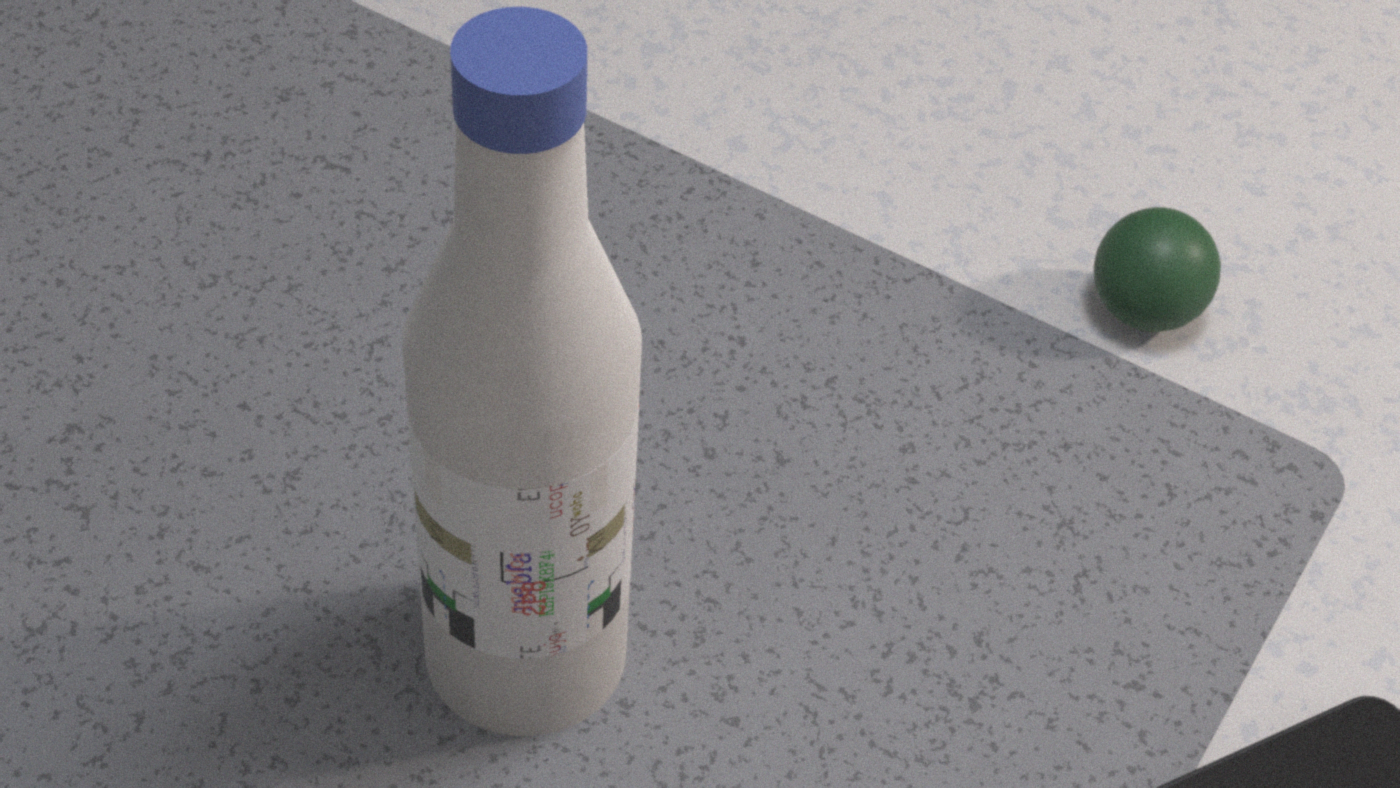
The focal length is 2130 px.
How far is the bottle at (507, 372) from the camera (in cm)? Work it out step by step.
Physical span ≈ 5.8 cm
Opposite edges: (405, 379), (640, 363)
Apparent span = √((640 − 405)² + (379 − 363)²) = 236 px
Distance = focal length × physical span ÷ apparent span = 2130 × 5.8 ÷ 236 = 52.3 cm
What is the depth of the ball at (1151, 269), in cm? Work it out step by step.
Physical span ≈ 4.2 cm
Opposite edges: (1093, 269), (1220, 269)
Apparent span = 1220 − 1093 = 127 px
Distance = focal length × physical span ÷ apparent span = 2130 × 4.2 ÷ 127 = 70.4 cm
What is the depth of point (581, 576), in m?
0.570
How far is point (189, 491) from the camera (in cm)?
67.3
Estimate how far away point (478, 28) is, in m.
0.471
